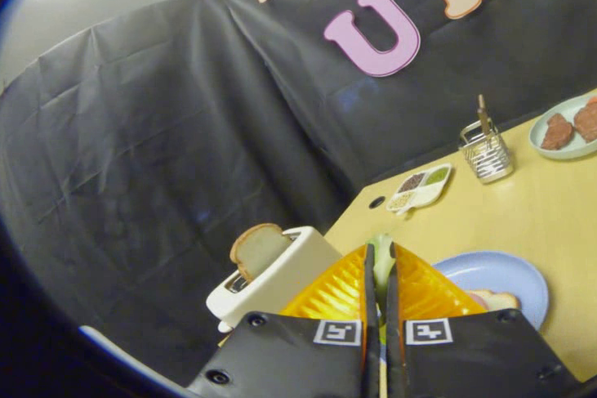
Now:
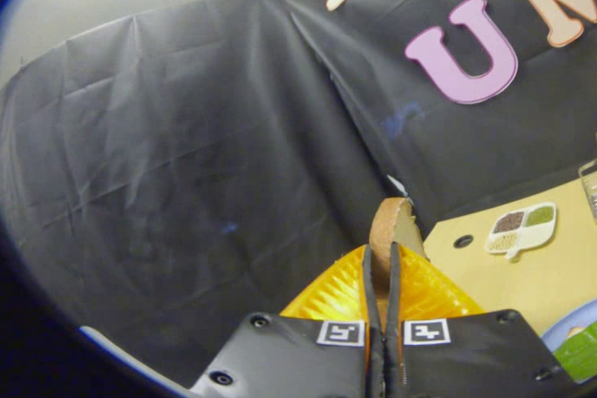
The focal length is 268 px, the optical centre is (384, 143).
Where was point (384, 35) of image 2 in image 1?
[307, 21]
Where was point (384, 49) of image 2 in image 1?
[308, 33]
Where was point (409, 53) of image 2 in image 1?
[327, 35]
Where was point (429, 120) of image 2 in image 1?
[349, 94]
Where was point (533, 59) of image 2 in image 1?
[436, 31]
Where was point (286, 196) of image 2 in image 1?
[226, 171]
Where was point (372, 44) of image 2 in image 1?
[298, 30]
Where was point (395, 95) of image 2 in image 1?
[319, 74]
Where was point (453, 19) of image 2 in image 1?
[361, 2]
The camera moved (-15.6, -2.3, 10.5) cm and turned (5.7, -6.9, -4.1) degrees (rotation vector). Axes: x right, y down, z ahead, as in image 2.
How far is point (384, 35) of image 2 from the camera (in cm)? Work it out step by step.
Same point in image 1: (307, 21)
Lens distortion: too large to triangulate
Estimated depth ≈ 89.3 cm
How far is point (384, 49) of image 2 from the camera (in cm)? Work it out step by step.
Same point in image 1: (308, 33)
Lens distortion: too large to triangulate
Estimated depth ≈ 91.4 cm
